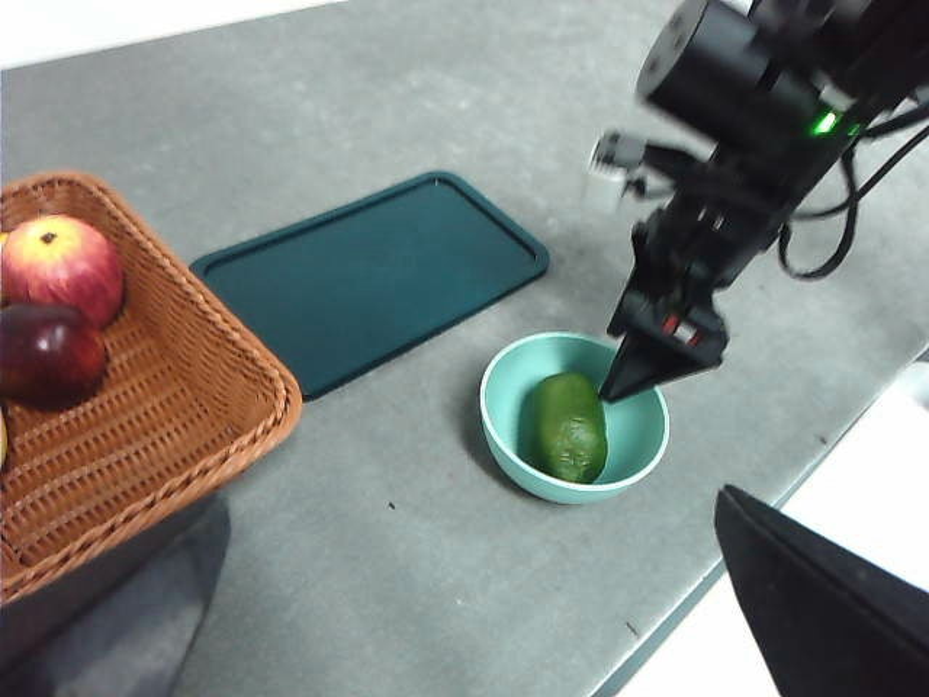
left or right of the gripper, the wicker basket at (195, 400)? left
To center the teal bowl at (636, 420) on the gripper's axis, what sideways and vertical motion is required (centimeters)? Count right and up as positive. +10.7, -12.9
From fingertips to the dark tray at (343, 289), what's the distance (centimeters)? 42.7
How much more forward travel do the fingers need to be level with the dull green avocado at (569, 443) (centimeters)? 26.2
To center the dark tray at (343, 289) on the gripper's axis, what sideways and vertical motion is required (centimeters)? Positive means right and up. -10.7, -6.9
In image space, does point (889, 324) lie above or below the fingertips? Above
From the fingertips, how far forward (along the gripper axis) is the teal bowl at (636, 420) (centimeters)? 29.4
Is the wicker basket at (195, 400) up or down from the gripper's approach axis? down
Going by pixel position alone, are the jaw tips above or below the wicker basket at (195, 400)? Below
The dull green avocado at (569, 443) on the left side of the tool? No
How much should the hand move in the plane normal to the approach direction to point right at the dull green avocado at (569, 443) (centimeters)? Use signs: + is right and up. +5.8, -13.0
